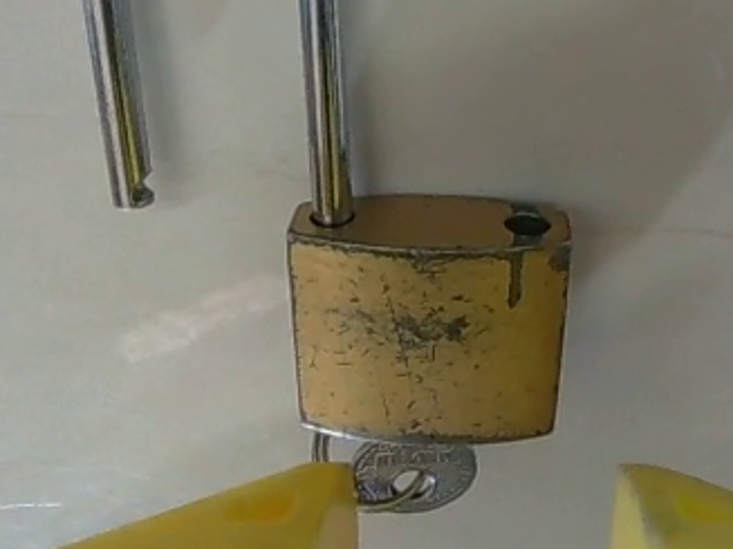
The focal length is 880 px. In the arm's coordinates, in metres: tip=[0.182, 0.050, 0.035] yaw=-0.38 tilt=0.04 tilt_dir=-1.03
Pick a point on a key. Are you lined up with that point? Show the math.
Key: pixel (413, 473)
Spot straight below the gripper: (483, 468)
Gap right in the image ≈ -0.009 m
Gap up in the image ≈ -0.008 m
Image right, in the arm's axes = (cos(yaw), sin(yaw)) = (cos(-0.38), sin(-0.38)) = (0.929, -0.371)
Image up, in the arm's axes = (-sin(yaw), cos(yaw)) = (0.371, 0.929)
Move = gap right × image right + gap up × image up = -0.009 × (0.929, -0.371) + (-0.008) × (0.371, 0.929) = (-0.011, -0.004) m
New position = tip + move = (0.182, 0.050) + (-0.011, -0.004) = (0.171, 0.046) m
Distance to move = √((-0.011)² + (-0.004)²) = 0.012 m
Lined up (within 0.02 m)? 0.012 < 0.02, so yes
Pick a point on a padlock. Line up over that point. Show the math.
Padlock: pixel (427, 319)
Spot straight below the gripper: (483, 468)
Gap right in the image ≈ -0.006 m
Gap up in the image ≈ 0.020 m
Image right, in the arm's axes = (cos(yaw), sin(yaw)) = (cos(-0.38), sin(-0.38)) = (0.929, -0.371)
Image up, in the arm's axes = (-sin(yaw), cos(yaw)) = (0.371, 0.929)
Move = gap right × image right + gap up × image up = -0.006 × (0.929, -0.371) + 0.020 × (0.371, 0.929) = (0.002, 0.021) m
New position = tip + move = (0.182, 0.050) + (0.002, 0.021) = (0.184, 0.071) m
Distance to move = √(0.002² + 0.021²) = 0.021 m
Lined up before the move (within 0.02 m)? 0.021 ≥ 0.02, so no
